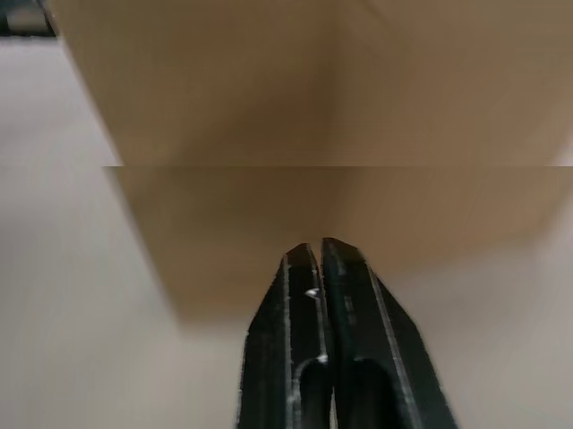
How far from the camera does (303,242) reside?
87mm

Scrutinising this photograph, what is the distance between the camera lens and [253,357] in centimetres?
6.1

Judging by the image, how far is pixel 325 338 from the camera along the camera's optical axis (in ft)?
0.200

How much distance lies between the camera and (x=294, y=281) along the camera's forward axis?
0.073 metres

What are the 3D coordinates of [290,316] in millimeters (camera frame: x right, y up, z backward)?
(2, -19, -65)

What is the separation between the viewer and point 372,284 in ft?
0.231

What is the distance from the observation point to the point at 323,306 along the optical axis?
67 millimetres

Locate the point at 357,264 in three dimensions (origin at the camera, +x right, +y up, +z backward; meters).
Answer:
(0.016, -0.011, -0.075)

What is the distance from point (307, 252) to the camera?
83 millimetres

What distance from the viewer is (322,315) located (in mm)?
65

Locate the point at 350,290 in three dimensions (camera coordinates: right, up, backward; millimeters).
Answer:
(13, -15, -68)

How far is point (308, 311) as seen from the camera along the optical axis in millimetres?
66
